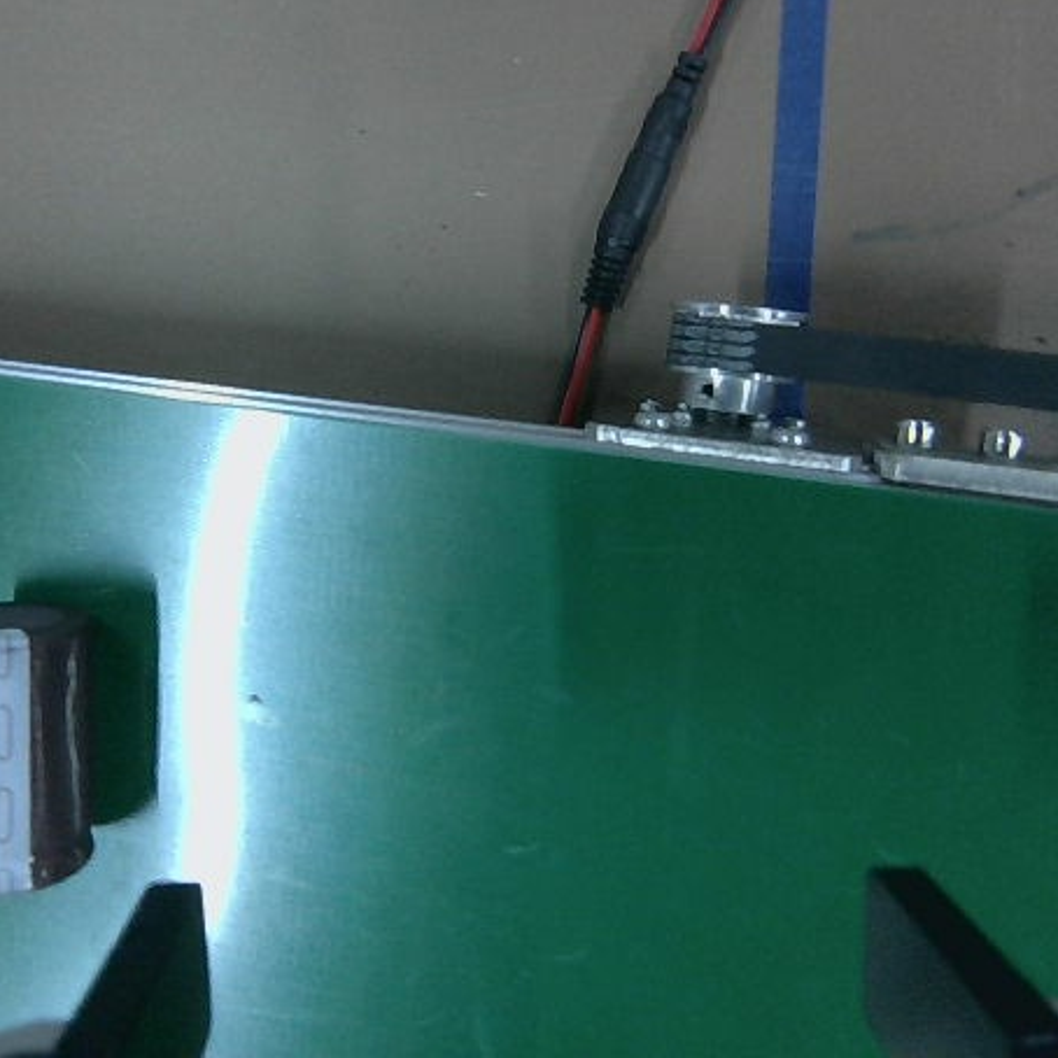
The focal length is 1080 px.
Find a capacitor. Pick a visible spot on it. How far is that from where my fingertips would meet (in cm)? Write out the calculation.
Where the fingertips would meet: at (529, 896), depth ~ 16.0 cm
Capacitor: at (10, 660), depth ~ 21.1 cm
Forward = object depth - fingertip depth = 21.1 - 16.0 = 5.1 cm
Right of the fingertips ~ -9.8 cm
Down from the fingertips ~ -2.7 cm
Total distance = sqrt(forward**2 + right**2 + down**2) = sqrt(5.1**2 + (-9.8)**2 + (-2.7)**2) = 11.4 cm
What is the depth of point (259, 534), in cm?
21.4
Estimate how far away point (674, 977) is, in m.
0.207
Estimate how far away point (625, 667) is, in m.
0.201
